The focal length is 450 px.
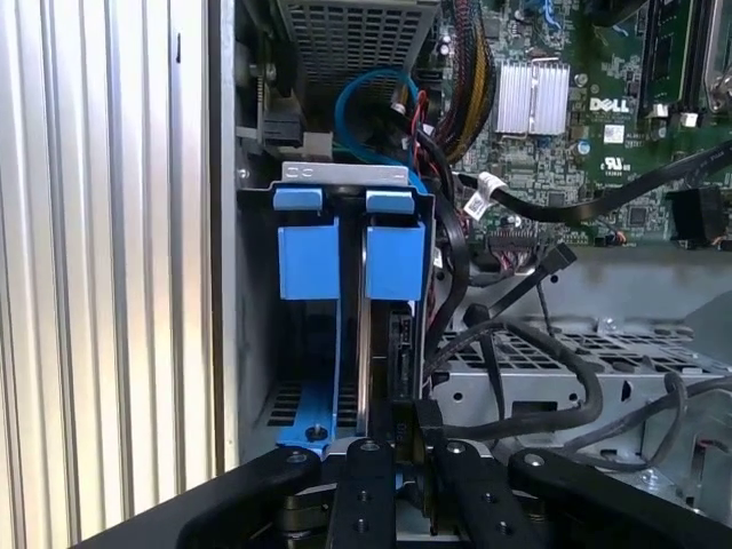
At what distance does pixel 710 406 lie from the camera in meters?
0.192

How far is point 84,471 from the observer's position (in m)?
0.326

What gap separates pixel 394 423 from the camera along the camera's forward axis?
0.158 m

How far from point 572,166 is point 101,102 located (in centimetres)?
31.2

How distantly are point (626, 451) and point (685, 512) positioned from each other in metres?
0.165

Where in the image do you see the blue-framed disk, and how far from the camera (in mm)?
[395,262], 161 mm

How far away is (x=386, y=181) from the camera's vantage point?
0.158m

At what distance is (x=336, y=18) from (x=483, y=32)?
87 millimetres

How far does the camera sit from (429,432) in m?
0.133

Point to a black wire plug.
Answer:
[404, 402]

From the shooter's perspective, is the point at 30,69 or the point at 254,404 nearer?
the point at 254,404

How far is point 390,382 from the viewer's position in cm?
17.2

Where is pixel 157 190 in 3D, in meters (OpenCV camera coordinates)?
(-0.142, -0.060, 0.304)

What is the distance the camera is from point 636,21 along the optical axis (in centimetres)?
28.2

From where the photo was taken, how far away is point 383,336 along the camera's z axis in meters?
0.170

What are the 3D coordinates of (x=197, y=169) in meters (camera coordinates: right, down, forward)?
(-0.114, -0.074, 0.304)

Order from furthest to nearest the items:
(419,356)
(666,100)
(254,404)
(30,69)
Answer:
(30,69) → (666,100) → (254,404) → (419,356)

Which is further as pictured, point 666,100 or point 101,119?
point 101,119

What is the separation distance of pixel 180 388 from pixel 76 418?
0.078m
